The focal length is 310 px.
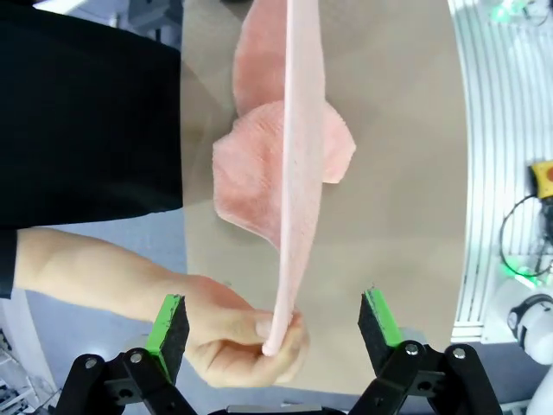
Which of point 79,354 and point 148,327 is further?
point 79,354

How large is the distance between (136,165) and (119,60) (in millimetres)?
202

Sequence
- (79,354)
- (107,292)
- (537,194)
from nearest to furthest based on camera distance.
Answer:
(107,292)
(537,194)
(79,354)

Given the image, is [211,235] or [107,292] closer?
[107,292]

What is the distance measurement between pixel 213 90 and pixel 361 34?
1.081 ft

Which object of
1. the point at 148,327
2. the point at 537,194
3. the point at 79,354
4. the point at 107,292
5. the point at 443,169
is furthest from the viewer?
the point at 79,354

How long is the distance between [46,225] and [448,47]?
2.560 ft

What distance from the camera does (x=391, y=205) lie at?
1.847ft

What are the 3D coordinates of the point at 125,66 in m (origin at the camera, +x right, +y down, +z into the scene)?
(-0.276, -0.270, 0.492)

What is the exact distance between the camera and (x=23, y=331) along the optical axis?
8.468ft

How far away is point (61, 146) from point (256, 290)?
0.475m

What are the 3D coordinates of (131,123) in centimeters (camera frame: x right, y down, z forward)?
(-26.5, -16.5, 52.3)

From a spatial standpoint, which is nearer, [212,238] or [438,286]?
[438,286]

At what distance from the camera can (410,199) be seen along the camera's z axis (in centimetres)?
55.1

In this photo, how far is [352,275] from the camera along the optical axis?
1.974ft

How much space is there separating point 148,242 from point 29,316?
214.3cm

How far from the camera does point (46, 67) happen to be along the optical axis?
13.36 inches

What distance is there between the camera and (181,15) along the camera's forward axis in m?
1.227

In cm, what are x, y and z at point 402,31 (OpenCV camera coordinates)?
(24.7, -35.3, 50.8)

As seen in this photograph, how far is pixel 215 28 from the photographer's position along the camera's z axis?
2.017 feet

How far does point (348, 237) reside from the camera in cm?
59.4

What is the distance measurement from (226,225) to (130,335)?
184.9 centimetres

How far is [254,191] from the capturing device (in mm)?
551
